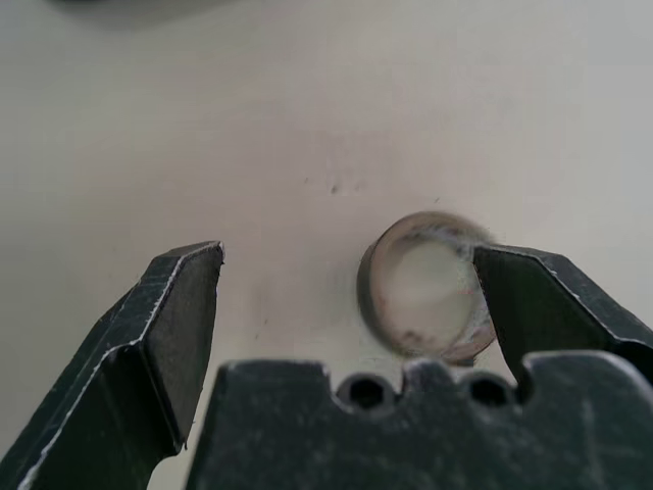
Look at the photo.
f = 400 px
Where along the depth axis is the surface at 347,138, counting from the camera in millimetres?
168 mm
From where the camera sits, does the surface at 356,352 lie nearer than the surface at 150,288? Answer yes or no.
no
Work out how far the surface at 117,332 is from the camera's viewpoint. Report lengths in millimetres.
60 mm
